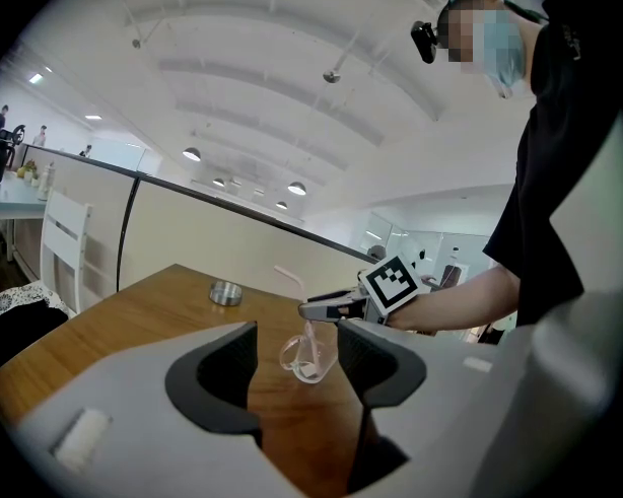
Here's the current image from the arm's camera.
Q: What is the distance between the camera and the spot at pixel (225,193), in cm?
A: approx. 520 centimetres
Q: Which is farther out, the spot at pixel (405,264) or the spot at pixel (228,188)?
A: the spot at pixel (228,188)
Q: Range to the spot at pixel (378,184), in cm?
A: approx. 295 centimetres
